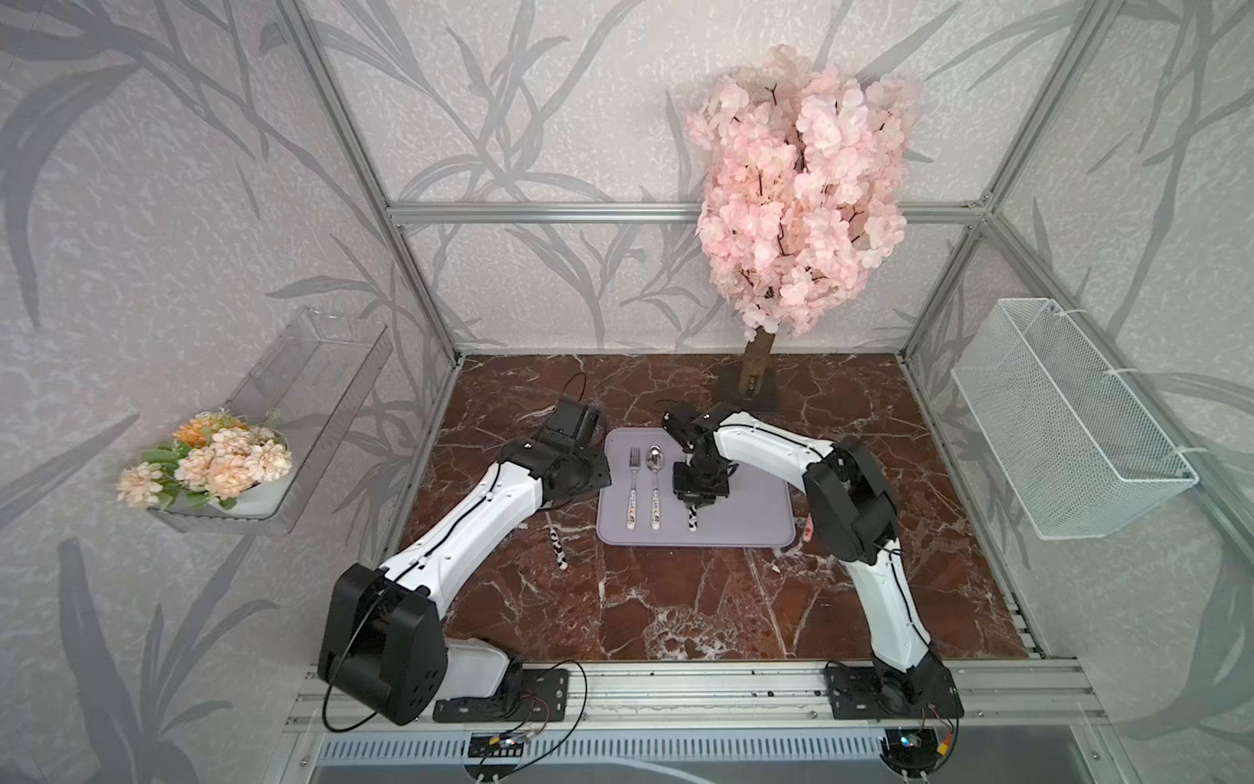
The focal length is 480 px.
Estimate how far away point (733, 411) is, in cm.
73.9
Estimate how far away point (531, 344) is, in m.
1.26
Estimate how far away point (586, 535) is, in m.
0.92
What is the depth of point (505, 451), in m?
0.59
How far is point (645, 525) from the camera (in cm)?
92.9
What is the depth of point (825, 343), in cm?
126.7
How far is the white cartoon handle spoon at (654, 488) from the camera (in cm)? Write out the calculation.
Endpoints: (654, 445), (654, 531)
Physical size: about 17.7 cm
Apparent size = 531 - 445 = 86 px
Depth = focal length * physical size / apparent size = 480 * 17.7 / 86 = 98.8 cm
